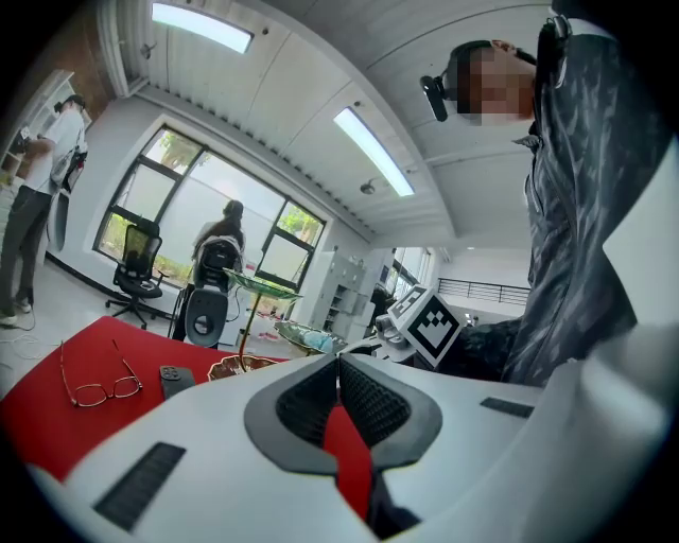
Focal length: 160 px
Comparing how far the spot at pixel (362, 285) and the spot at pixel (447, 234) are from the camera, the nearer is the spot at pixel (447, 234).
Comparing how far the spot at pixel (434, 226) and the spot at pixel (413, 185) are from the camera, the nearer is the spot at pixel (413, 185).
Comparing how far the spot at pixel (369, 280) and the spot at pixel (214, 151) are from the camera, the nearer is the spot at pixel (214, 151).
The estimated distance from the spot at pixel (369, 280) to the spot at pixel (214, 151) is 3.9 m.
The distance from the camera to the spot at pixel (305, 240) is 3.2 m.
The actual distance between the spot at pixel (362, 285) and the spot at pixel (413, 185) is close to 2.2 m.
